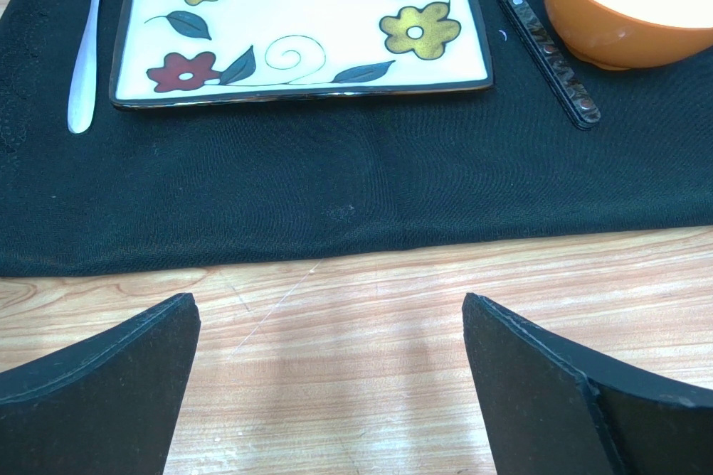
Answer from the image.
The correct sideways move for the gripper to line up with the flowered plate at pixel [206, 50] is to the left.
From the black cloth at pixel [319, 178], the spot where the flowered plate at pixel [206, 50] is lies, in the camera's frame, 6.9cm to the left, 8.3cm up and 3.6cm forward.
